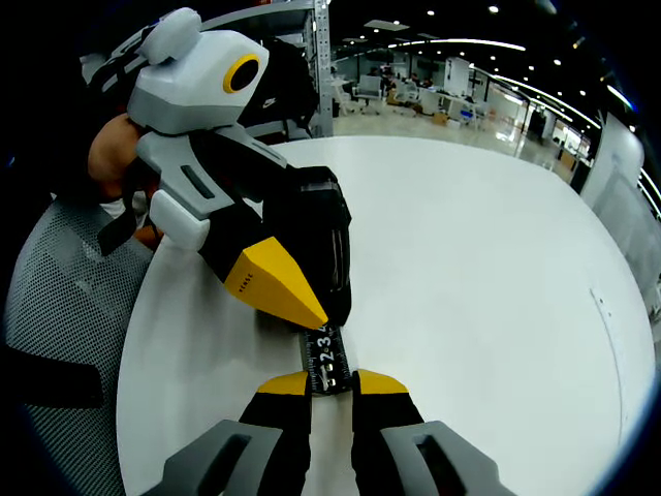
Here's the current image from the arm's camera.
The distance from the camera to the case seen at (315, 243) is 0.117 m.
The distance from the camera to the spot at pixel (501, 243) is 0.188 m.
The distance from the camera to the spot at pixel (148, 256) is 0.212 m.
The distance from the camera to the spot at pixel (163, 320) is 0.150 m.
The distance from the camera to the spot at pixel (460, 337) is 0.134 m.
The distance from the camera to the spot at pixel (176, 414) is 0.099 m.
